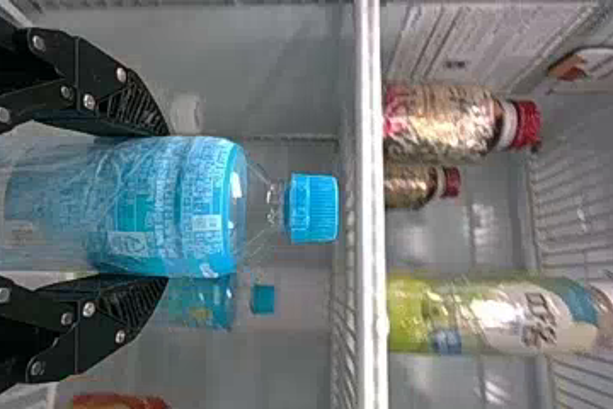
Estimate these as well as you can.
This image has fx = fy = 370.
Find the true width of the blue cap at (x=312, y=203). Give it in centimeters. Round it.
Close to 2 centimeters.
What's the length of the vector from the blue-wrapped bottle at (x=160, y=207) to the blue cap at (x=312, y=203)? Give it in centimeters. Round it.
Somewhere around 7 centimeters.
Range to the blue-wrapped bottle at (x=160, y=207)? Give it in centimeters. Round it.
About 15 centimeters from the camera.
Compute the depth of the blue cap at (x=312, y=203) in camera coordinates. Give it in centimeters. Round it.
The camera is 17 centimeters from the blue cap at (x=312, y=203).
